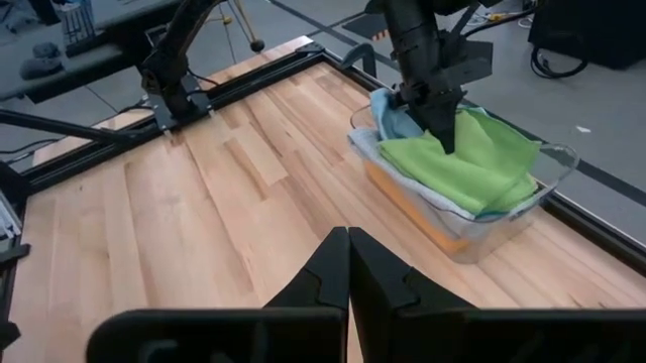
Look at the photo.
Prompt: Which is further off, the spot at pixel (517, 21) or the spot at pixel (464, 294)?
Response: the spot at pixel (517, 21)

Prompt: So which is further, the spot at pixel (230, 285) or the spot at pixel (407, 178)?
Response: the spot at pixel (230, 285)

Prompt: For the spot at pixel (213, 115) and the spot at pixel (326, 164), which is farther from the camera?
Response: the spot at pixel (213, 115)

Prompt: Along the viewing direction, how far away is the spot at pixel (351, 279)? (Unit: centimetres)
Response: around 8.9 centimetres

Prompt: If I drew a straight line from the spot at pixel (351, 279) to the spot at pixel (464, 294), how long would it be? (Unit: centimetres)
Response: around 35.7 centimetres

